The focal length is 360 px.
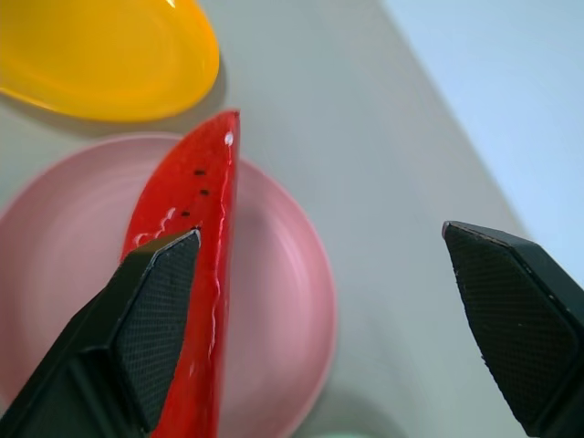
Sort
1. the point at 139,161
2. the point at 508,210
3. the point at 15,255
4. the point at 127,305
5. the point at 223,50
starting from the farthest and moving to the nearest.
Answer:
the point at 508,210 > the point at 223,50 > the point at 139,161 > the point at 15,255 > the point at 127,305

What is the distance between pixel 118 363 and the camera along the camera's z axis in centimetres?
5.9

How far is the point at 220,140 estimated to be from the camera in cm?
18.4

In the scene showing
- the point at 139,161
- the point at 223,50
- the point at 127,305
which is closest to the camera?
the point at 127,305

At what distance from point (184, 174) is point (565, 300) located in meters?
0.16

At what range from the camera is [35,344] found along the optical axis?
0.15m

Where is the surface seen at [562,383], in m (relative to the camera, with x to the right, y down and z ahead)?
(0.047, 0.028, 0.060)

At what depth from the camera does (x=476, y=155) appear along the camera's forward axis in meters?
0.52

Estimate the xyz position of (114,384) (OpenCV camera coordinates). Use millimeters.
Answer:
(-29, 28, 60)

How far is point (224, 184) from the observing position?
17.5 cm

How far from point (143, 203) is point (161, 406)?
0.12 m

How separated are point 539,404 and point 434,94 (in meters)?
0.56

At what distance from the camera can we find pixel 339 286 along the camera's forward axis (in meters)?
0.26

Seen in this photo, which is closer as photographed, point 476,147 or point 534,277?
point 534,277

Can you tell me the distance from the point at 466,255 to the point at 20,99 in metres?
0.23

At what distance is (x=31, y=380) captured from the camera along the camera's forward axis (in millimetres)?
54

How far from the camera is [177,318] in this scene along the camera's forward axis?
85 mm

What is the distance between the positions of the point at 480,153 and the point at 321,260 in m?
0.39

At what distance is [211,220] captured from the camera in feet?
0.55

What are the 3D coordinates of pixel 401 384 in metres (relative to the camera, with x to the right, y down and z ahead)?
(0.080, 0.116, 0.250)

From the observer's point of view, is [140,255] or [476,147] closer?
[140,255]

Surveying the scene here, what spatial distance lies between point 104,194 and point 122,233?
0.081 ft

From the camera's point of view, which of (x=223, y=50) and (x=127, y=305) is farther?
(x=223, y=50)
